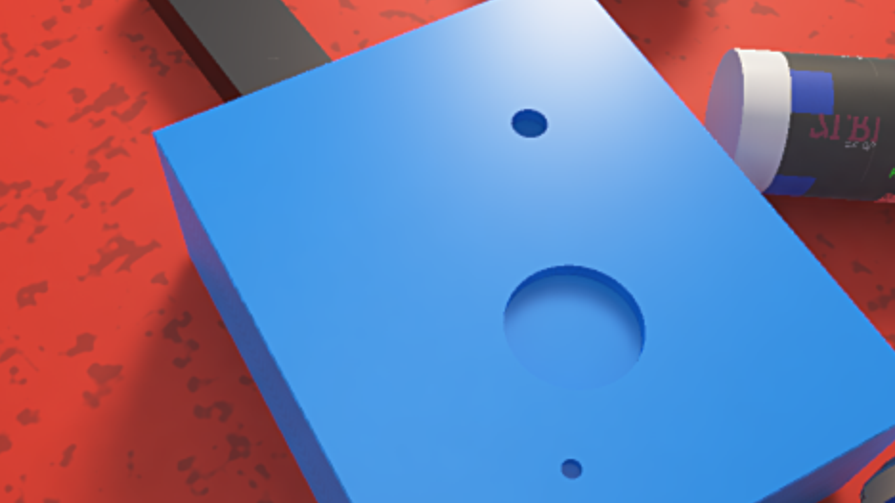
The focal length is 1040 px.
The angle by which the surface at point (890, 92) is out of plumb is 80 degrees.
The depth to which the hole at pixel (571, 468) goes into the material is 3 millimetres.
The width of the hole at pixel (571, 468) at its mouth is 5 millimetres.
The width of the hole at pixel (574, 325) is 37 millimetres.
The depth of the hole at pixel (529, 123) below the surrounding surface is 5 millimetres.
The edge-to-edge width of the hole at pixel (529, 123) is 11 millimetres.
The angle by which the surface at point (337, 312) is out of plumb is 90 degrees.
